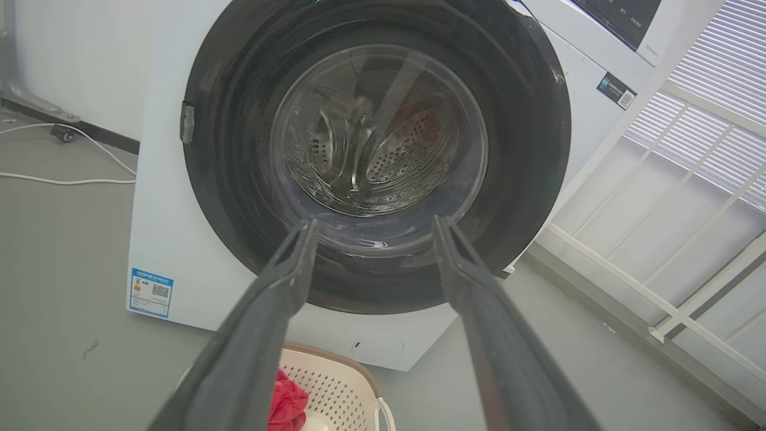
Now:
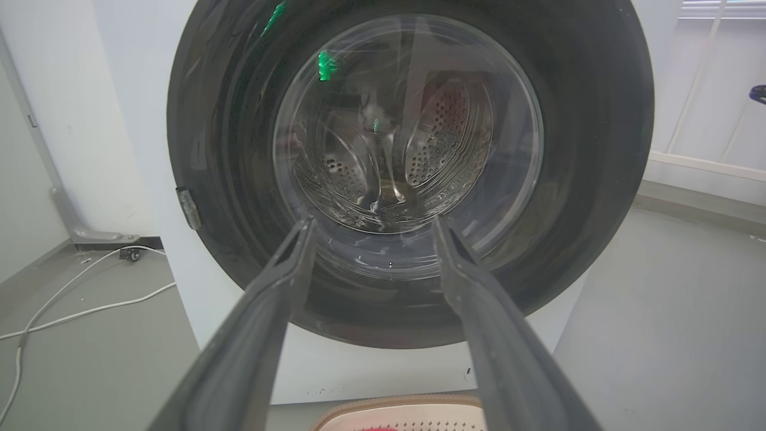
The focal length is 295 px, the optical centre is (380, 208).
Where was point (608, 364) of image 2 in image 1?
[464, 376]
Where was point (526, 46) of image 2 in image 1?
[490, 116]
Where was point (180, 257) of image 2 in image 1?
[153, 159]
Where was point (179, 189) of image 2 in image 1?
[186, 103]
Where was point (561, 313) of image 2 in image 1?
[443, 320]
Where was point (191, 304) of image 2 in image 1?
[140, 204]
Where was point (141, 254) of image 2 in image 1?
[75, 138]
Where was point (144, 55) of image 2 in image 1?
out of view
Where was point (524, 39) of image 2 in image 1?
[491, 111]
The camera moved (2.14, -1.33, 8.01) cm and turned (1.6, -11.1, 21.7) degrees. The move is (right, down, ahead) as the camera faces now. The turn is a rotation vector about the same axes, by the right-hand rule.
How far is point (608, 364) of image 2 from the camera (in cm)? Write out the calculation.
Match in image 1: (464, 376)
Lens distortion: too large to triangulate
Estimated depth ≈ 65.8 cm
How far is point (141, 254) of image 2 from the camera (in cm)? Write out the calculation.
Match in image 1: (75, 138)
Lens distortion: too large to triangulate
Estimated depth ≈ 100.5 cm
